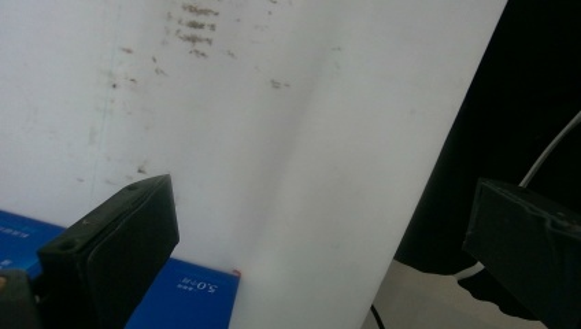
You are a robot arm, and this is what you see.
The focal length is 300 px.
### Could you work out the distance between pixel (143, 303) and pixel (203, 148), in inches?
I'd say 5.2 inches.

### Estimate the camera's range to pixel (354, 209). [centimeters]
Roughly 28.5 centimeters from the viewpoint.

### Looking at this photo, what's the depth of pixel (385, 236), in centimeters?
Maybe 29.3 centimeters.

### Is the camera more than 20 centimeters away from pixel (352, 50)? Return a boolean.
true

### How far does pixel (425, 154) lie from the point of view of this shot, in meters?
It's about 0.273 meters away.

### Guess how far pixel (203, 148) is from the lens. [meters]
The depth is 0.267 meters.

